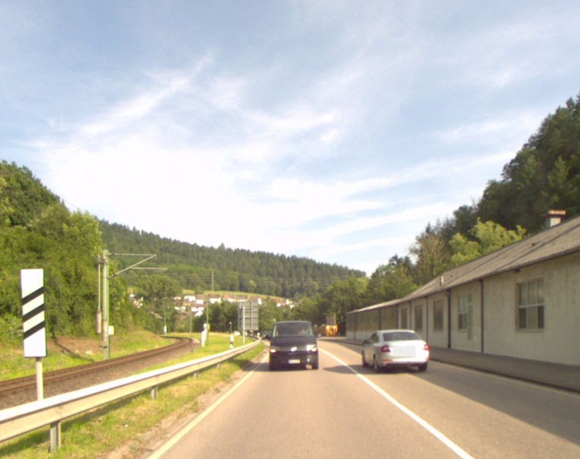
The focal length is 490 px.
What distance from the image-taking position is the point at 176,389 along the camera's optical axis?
11659 millimetres

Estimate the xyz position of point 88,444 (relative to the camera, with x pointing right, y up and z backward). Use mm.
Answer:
(-2679, -2859, -6133)

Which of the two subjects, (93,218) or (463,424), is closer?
(463,424)

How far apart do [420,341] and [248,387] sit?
515 centimetres

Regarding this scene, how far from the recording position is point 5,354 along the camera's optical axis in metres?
28.1

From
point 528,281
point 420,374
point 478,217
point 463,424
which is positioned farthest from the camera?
point 478,217

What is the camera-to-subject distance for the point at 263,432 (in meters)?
7.56

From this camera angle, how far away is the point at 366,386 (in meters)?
12.8

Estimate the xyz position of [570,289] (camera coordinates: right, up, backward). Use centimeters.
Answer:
(948, -210, -1621)

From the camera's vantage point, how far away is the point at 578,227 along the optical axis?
810 inches

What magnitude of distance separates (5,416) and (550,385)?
12.3 metres

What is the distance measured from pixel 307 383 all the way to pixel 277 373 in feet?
12.7

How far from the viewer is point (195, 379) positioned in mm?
13334

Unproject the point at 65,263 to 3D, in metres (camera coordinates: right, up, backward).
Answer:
(-20.89, -3.56, -46.56)

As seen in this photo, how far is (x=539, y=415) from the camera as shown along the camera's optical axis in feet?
25.8

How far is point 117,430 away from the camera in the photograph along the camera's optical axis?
7.27 metres

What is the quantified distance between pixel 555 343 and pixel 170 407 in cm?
1398

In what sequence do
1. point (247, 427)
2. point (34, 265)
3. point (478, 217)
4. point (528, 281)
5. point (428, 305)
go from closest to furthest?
point (247, 427) → point (528, 281) → point (428, 305) → point (34, 265) → point (478, 217)

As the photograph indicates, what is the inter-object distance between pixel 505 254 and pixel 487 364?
12.7m

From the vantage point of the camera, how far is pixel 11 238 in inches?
1742

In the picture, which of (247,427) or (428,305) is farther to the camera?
(428,305)

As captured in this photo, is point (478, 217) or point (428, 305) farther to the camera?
point (478, 217)

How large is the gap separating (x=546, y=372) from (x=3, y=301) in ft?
124
